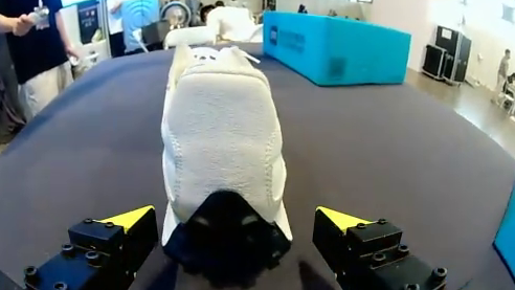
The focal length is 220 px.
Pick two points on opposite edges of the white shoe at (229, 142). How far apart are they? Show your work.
Real size ≈ 4.9 cm
Edge pixels: (164, 145), (280, 141)
Size in the image = √((280 - 164)² + (145 - 141)²) = 116 px
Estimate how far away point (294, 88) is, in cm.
40.6
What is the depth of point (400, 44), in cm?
40.3
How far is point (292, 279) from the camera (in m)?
0.117
